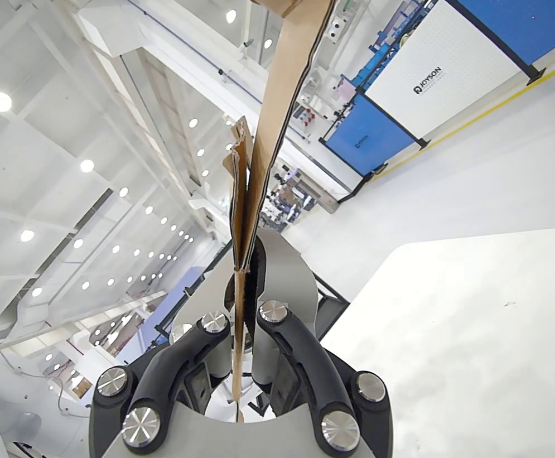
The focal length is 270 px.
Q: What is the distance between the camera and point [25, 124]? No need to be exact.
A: That's 112 in.
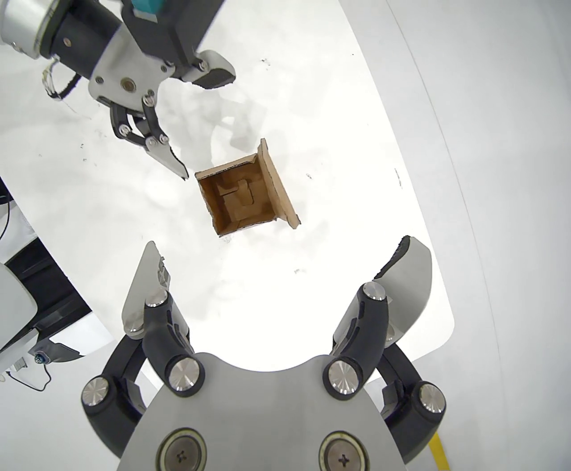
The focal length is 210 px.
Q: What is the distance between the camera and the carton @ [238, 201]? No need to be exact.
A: That's 13 in.
